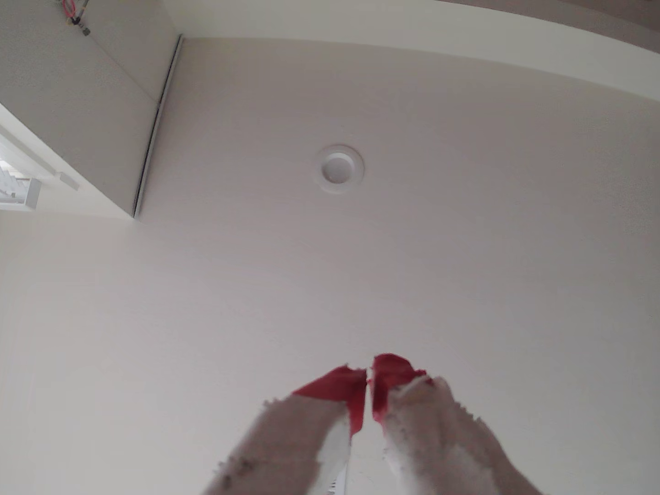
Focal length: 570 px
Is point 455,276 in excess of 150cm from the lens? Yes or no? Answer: no
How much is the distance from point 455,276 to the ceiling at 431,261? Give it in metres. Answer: My estimate is 0.049m.
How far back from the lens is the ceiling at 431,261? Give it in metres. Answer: About 0.969m.
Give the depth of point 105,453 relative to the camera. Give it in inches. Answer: I'd say 36.7in.
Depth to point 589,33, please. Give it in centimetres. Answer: About 90.1cm from the camera.
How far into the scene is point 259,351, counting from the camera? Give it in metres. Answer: Close to 0.955m.
